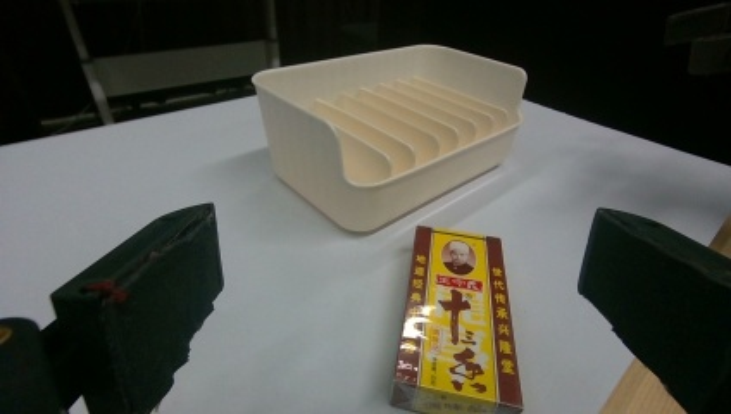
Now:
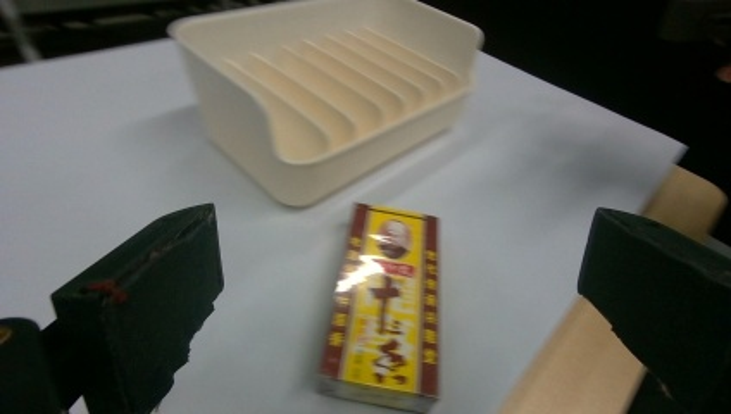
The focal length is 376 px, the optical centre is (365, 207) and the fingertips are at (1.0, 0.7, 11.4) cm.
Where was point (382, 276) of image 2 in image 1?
[450, 291]
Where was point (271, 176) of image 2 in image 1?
[336, 203]
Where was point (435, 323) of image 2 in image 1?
[508, 334]
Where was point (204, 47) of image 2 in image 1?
[279, 90]
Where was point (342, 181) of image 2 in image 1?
[402, 209]
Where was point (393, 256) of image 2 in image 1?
[460, 272]
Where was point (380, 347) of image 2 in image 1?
[455, 356]
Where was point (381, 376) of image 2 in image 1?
[460, 384]
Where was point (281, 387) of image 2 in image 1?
[354, 398]
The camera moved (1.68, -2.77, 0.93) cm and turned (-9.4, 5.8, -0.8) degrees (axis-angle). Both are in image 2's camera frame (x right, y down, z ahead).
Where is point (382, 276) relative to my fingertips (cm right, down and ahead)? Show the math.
In image 1: (450, 291)
Lens distortion: small
With the camera's turn undone = (450, 291) rotated by (9.4, -5.8, 0.8) degrees = (409, 228)
Parallax in y = 228 - 276 = -48 px
Pixels from centre = 228 - 207 = 21 px
Depth = (focal length * move down - pixels from centre * move ahead) / parallax = (376 * (-2.77) - 21 * 0.93) / (-48) = (-1041.52 - 19.53) / (-48) = -1061.05 / (-48) = 22.1 cm
Right of the camera = (x - centre x) * depth / focal length = (382 - 365) * 22.1 / 376 = 1.0 cm
Down from the camera = (y - centre y) * depth / focal length = (276 - 207) * 22.1 / 376 = 4.1 cm
Offset = (right, down, depth) - fingertips = (1.0, 4.1, 22.1) - (1.0, 0.7, 11.4) = (0.0, 3.4, 10.7) cm
Between the fingers? no
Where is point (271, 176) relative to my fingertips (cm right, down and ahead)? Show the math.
In image 1: (336, 203)
Lens distortion: small
With the camera's turn undone = (336, 203) rotated by (9.4, -5.8, 0.8) degrees = (297, 139)
Parallax in y = 139 - 176 = -37 px
Pixels from centre = 139 - 207 = -68 px
Depth = (focal length * move down - pixels from centre * move ahead) / parallax = (376 * (-2.77) - (-68) * 0.93) / (-37) = (-1041.52 - (-63.24)) / (-37) = -978.28 / (-37) = 26.4 cm
Right of the camera = (x - centre x) * depth / focal length = (271 - 365) * 26.4 / 376 = -6.6 cm
Down from the camera = (y - centre y) * depth / focal length = (176 - 207) * 26.4 / 376 = -2.2 cm
Offset = (right, down, depth) - fingertips = (-6.6, -2.2, 26.4) - (1.0, 0.7, 11.4) = (-7.6, -2.9, 15.0) cm
Between the fingers? no
